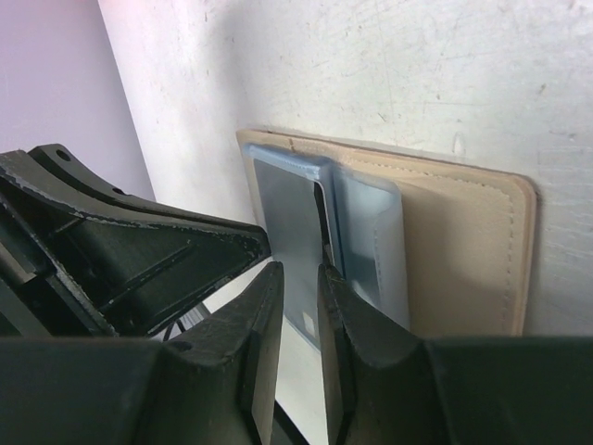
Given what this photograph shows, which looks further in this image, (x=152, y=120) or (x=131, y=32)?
(x=152, y=120)

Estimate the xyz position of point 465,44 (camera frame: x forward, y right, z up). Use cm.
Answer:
(8.7, 3.7, 3.9)

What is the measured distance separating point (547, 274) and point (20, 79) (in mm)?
746

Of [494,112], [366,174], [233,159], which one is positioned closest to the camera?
[494,112]

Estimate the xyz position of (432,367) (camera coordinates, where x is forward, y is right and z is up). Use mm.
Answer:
(34, 12, -13)

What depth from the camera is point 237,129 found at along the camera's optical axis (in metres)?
0.23

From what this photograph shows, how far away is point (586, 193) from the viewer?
0.239ft

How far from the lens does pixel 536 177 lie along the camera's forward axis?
0.265 feet

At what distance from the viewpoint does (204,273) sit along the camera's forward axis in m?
0.20

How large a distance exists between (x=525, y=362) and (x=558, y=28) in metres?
0.07

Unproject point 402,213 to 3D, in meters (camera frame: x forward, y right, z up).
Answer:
(0.121, 0.032, 0.003)

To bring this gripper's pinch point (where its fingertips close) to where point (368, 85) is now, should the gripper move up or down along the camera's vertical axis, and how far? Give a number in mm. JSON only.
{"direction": "up", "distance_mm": 59}

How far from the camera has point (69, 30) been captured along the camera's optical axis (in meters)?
0.63

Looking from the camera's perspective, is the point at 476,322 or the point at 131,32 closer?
the point at 476,322

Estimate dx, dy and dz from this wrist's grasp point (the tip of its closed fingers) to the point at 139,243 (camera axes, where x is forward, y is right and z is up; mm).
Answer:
(38, -74, 8)

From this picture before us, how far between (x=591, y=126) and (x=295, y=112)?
0.371ft

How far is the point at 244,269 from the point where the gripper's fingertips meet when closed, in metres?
0.06

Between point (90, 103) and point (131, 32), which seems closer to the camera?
point (131, 32)

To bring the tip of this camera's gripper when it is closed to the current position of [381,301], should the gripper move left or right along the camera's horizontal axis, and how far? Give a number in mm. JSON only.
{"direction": "right", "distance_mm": 27}

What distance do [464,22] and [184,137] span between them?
30.7cm

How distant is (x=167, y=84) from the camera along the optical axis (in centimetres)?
36.1

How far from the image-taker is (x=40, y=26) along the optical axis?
0.61 meters

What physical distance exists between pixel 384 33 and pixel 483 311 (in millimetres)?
78

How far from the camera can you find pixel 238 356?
0.07 meters

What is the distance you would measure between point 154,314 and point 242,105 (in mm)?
116

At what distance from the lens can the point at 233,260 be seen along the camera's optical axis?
19.7 centimetres

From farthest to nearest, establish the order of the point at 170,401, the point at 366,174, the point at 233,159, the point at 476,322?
the point at 233,159
the point at 366,174
the point at 476,322
the point at 170,401
